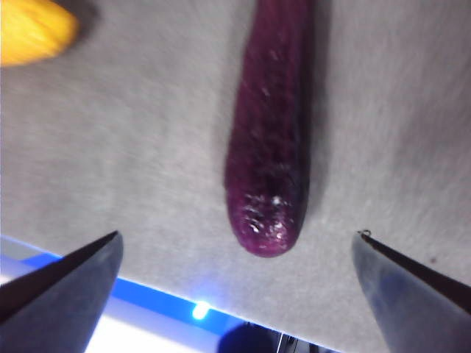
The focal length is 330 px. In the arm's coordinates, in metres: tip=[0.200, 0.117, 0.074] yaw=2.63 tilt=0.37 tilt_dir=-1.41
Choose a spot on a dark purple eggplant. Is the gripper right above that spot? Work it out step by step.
Dark purple eggplant: pixel (267, 170)
Going straight down, the gripper lands at: (255, 222)
Offset right in the picture ≈ 0.005 m
Offset up in the picture ≈ 0.027 m
Picture right, in the arm's axes = (cos(yaw), sin(yaw)) = (cos(2.63), sin(2.63)) = (-0.872, 0.490)
Picture up, in the arm's axes = (-sin(yaw), cos(yaw)) = (-0.490, -0.872)
Move = offset right × picture right + offset up × picture up = 0.005 × (-0.872, 0.490) + 0.027 × (-0.490, -0.872) = (-0.018, -0.021) m
New position = tip + move = (0.200, 0.117) + (-0.018, -0.021) = (0.182, 0.096) m
Length of the move = √((-0.018)² + (-0.021)²) = 0.028 m
Lined up (within 0.02 m)? 0.028 ≥ 0.02, so no
